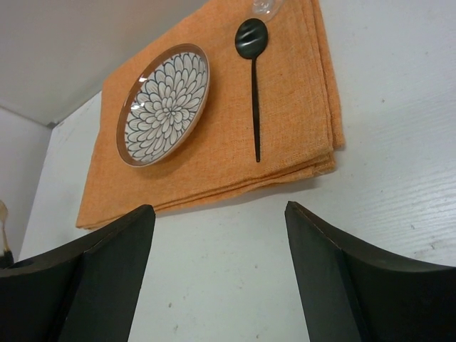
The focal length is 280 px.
Measured from the fingertips, the patterned plate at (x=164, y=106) is 350 millimeters away.
